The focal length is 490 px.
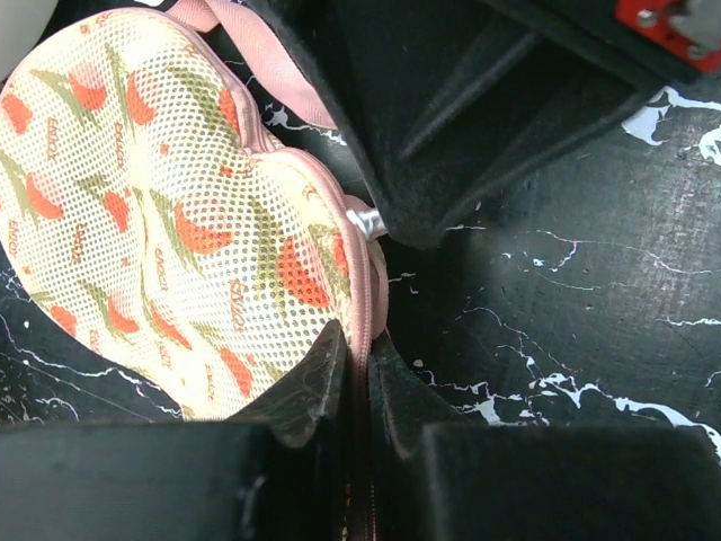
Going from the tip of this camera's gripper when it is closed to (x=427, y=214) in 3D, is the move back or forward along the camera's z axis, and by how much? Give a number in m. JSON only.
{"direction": "back", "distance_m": 0.021}

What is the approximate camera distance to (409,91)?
9.8cm

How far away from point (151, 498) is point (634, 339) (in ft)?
0.698

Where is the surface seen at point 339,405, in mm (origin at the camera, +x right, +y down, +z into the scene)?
(-4, 27, 99)

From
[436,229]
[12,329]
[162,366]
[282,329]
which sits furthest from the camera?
[12,329]

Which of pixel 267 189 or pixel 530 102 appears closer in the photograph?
pixel 530 102

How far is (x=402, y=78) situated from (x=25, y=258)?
0.860 ft

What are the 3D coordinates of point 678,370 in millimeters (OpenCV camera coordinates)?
(130, 41, 195)

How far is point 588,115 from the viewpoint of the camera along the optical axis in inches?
3.44

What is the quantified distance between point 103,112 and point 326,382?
205mm

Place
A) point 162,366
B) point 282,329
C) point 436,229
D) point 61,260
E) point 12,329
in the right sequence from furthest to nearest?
point 12,329 → point 61,260 → point 162,366 → point 282,329 → point 436,229

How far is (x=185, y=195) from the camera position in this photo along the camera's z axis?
189 mm

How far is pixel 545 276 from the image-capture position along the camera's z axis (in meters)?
0.211

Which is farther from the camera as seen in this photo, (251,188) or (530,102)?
(251,188)

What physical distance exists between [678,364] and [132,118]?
0.257 meters

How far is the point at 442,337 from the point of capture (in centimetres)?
22.9

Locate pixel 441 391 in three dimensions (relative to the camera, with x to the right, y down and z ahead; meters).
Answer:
(0.038, 0.058, 0.231)

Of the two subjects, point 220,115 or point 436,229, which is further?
point 220,115

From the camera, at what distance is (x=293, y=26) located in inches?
3.16

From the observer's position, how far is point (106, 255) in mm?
247

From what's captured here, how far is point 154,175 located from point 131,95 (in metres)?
0.046

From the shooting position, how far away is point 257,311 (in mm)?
171

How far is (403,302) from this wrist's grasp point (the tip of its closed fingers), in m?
0.087

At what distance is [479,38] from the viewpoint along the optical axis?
0.286ft

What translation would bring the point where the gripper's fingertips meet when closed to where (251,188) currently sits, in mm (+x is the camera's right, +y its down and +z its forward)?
(-40, -51, 33)

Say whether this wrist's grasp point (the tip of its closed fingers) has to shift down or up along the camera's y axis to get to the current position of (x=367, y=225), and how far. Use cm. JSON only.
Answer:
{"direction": "up", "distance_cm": 3.3}

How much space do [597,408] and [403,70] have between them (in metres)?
0.177
